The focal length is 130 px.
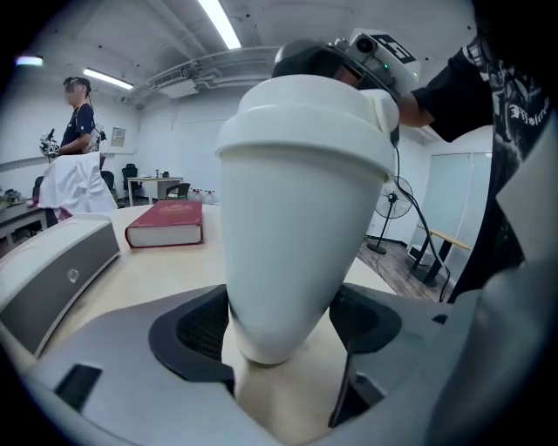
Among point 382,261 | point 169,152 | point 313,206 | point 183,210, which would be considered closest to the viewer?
point 313,206

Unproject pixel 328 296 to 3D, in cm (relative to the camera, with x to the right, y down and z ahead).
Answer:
(2.4, 3.7, 5.8)

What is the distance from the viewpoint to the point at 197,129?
2.49m

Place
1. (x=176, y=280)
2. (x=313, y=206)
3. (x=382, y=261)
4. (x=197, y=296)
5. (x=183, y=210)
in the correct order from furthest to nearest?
(x=382, y=261), (x=183, y=210), (x=176, y=280), (x=197, y=296), (x=313, y=206)

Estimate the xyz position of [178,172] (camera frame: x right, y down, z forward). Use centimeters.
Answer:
(-258.6, -124.4, 280.1)

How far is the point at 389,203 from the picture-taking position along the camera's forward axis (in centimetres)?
209.2

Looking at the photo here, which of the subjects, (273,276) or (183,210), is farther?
(183,210)

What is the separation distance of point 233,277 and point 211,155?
3.38 metres

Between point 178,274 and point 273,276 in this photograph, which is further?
point 178,274

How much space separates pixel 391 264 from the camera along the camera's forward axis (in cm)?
217.2

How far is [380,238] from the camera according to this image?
8.636 feet

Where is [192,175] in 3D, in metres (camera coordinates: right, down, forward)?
(-2.120, -1.120, 2.798)

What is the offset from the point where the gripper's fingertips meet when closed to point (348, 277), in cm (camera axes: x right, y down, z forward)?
(13.6, 6.4, 13.3)

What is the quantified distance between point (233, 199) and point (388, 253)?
3.79 m

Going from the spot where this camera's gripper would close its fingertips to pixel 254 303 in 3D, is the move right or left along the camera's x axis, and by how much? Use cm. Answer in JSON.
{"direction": "left", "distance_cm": 2.0}

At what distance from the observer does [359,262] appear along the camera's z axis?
0.995 ft

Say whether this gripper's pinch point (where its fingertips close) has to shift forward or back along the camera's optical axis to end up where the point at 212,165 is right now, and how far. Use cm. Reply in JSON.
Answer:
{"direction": "forward", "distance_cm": 260.0}

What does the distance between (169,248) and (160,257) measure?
3.6 cm

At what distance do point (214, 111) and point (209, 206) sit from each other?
327.0 cm

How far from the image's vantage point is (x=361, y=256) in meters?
2.31

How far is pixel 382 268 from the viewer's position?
2.01 meters

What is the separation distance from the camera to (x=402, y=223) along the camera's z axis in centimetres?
280.0

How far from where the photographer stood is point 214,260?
9.39 inches

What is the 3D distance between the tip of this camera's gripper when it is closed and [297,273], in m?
0.07

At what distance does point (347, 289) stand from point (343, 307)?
10mm

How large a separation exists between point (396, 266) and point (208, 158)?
4703mm

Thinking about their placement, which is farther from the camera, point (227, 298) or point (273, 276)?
point (227, 298)
